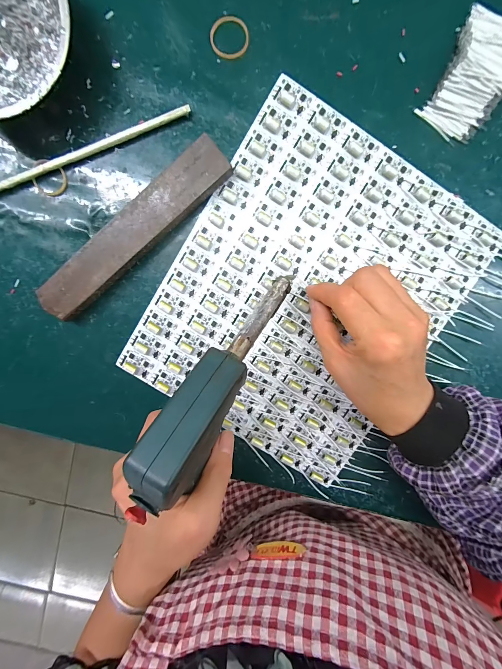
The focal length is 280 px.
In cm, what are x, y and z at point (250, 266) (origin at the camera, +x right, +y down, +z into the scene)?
(-0.1, -6.2, 25.4)

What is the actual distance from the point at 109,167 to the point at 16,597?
1.942m

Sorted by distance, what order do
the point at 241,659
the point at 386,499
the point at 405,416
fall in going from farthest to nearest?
the point at 386,499
the point at 405,416
the point at 241,659

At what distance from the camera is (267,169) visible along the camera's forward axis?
24.3 cm

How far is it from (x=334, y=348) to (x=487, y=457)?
130mm

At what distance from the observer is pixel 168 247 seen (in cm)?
25.6

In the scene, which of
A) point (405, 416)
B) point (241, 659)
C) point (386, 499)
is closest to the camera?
point (241, 659)

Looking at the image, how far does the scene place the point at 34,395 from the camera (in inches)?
10.89

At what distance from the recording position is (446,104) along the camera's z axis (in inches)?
9.19

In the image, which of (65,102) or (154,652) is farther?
(65,102)

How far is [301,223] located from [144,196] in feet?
0.443

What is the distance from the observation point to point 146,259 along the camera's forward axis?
0.255 meters

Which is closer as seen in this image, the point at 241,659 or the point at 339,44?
the point at 241,659

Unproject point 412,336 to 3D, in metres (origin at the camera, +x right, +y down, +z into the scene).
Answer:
(0.103, 0.001, 0.180)

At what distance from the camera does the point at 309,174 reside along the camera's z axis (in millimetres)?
244

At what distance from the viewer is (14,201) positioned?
245 millimetres

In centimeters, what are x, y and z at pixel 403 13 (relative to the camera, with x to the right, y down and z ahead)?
(12.3, -25.8, 22.7)

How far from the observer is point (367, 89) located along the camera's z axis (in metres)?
0.236

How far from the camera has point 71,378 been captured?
274 mm

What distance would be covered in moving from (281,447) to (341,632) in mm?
136

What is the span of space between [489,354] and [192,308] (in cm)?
28.6

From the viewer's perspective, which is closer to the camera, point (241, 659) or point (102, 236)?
point (241, 659)

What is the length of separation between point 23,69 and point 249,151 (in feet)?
0.615
